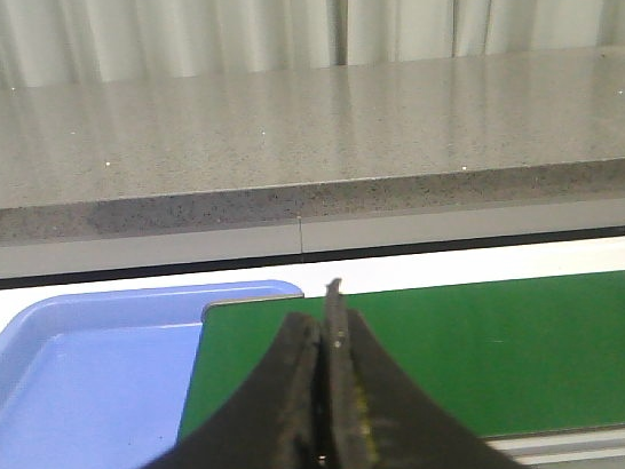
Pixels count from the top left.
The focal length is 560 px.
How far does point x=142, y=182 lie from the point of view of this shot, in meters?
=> 0.607
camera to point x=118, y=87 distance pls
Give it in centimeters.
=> 106.4
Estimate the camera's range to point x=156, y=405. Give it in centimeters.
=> 43.0
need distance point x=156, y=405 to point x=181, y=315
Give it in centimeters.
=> 10.3
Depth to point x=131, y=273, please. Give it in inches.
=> 24.2
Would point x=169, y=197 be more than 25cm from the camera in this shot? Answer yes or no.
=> Yes.
